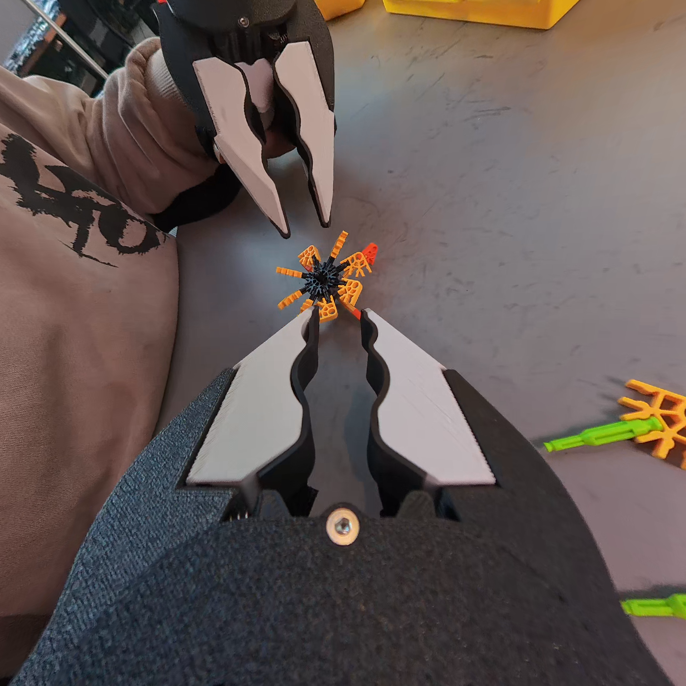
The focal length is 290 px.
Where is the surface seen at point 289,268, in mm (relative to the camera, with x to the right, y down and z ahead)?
(-44, -61, 235)

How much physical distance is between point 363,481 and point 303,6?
27.1cm

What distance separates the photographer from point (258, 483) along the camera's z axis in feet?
0.209

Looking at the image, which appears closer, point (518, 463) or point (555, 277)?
point (518, 463)

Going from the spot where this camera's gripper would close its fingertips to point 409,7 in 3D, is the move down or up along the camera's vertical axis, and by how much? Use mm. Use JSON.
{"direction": "up", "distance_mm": 289}

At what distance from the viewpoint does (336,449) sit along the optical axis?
0.164 meters

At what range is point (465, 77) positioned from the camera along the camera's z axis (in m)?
0.212

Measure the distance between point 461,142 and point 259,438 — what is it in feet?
0.737

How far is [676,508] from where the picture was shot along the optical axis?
3.89 inches

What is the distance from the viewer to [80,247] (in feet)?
0.813

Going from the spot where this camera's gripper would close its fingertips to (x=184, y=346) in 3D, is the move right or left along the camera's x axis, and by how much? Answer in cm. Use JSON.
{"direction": "left", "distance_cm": 14.7}

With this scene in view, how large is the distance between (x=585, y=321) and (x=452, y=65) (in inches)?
8.94

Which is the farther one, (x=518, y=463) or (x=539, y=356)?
(x=539, y=356)

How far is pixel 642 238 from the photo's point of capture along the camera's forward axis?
0.129m

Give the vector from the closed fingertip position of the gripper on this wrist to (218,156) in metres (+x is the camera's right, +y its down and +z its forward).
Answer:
(-0.079, -0.104, 0.030)

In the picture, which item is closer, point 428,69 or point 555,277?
point 555,277

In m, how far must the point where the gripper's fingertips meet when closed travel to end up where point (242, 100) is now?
0.137

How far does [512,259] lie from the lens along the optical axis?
15.3cm

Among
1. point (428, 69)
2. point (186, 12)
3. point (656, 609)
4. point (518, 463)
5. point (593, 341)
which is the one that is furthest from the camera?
point (428, 69)

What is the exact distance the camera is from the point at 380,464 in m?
0.073

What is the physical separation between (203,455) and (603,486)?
14.1 cm

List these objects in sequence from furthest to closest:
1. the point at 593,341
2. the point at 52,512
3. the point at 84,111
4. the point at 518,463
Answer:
the point at 84,111 → the point at 52,512 → the point at 593,341 → the point at 518,463

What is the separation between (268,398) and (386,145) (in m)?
0.232

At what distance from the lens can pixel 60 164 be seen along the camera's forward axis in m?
0.255

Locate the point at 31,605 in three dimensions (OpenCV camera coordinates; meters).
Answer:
(-0.209, 0.176, 0.193)

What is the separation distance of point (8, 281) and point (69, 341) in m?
0.053

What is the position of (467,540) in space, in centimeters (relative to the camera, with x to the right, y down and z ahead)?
(2.2, 3.4, 5.0)
